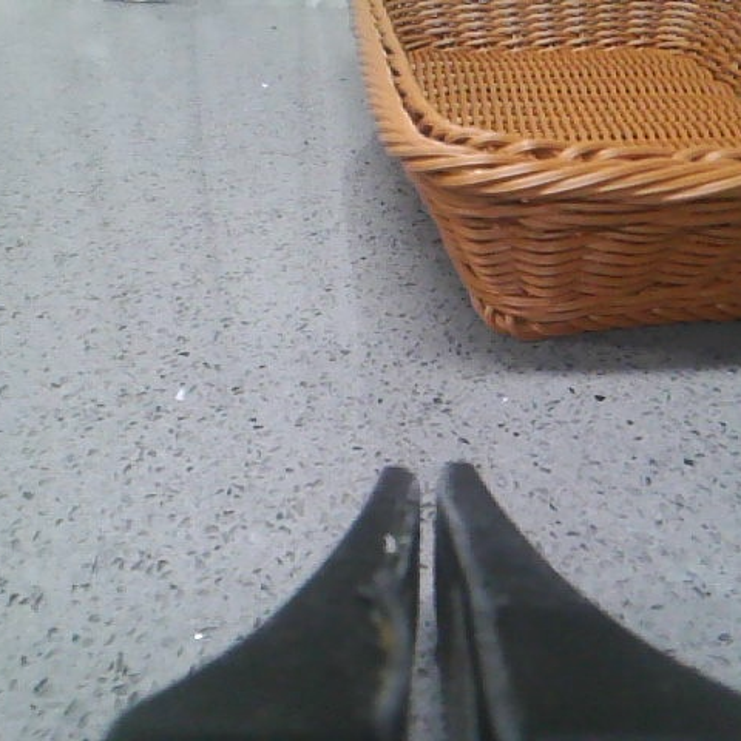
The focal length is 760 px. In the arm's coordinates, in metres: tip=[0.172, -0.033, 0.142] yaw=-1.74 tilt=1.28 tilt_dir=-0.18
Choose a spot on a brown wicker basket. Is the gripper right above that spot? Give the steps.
Brown wicker basket: at (656, 232)
Where the gripper would land: (406, 689)
Error right in the image ≈ 0.057 m
Error up in the image ≈ 0.095 m
Image right, in the arm's axes = (cos(yaw), sin(yaw)) = (cos(-1.74), sin(-1.74)) = (-0.168, -0.986)
Image up, in the arm's axes = (-sin(yaw), cos(yaw)) = (0.986, -0.168)
Move = error right · image right + error up · image up = 0.057 · (-0.168, -0.986) + 0.095 · (0.986, -0.168) = (0.084, -0.072) m
Goal = tip + move = (0.172, -0.033) + (0.084, -0.072) = (0.256, -0.105) m
Distance to move = √(0.084² + (-0.072)²) = 0.111 m
Lined up (within 0.02 m)? 0.111 ≥ 0.02, so no
